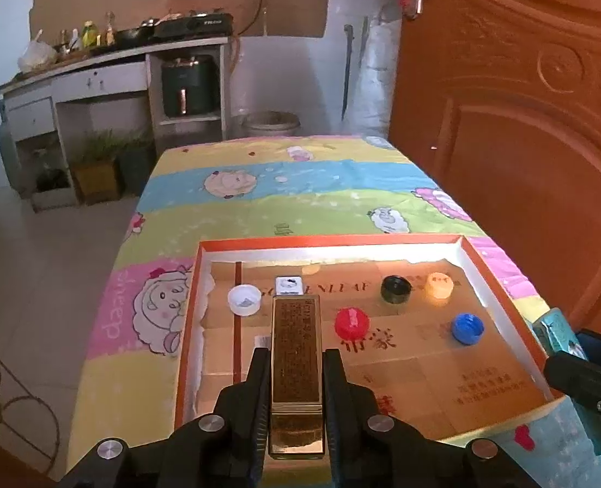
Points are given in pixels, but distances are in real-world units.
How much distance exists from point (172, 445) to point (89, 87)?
161.6cm

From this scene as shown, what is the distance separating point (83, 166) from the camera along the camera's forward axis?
1393 mm

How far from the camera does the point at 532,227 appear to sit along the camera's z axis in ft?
1.775

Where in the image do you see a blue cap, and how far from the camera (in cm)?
[468,328], 27.5 cm

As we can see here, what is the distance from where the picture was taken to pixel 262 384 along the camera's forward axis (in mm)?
96

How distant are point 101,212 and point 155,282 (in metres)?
1.435

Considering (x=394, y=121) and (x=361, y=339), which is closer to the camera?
(x=361, y=339)

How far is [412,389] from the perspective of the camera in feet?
0.767

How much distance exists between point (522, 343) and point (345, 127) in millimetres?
1391

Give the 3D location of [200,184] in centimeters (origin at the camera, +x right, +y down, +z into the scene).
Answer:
(-16.2, -9.7, 52.4)

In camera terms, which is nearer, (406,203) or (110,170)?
(406,203)

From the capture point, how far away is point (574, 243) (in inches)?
17.99

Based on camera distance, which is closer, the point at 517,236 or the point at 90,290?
the point at 517,236

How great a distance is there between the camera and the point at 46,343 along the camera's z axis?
2.765ft

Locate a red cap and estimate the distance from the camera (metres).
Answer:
[351,323], 0.278 metres

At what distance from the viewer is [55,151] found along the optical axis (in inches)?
54.05

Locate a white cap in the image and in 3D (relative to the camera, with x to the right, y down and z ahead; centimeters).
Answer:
(244, 298), at (-5.1, 5.0, 30.1)

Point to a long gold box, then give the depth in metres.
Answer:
(296, 377), 0.105 metres

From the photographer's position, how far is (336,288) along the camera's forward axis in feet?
1.086

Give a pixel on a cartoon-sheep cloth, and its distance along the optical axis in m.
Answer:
(261, 203), 0.470 m

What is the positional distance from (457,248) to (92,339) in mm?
409

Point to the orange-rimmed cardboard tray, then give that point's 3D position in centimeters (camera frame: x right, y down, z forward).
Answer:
(327, 242), at (2.8, -0.1, 35.4)

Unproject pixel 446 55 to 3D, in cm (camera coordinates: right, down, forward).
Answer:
(31.3, -41.6, 59.9)
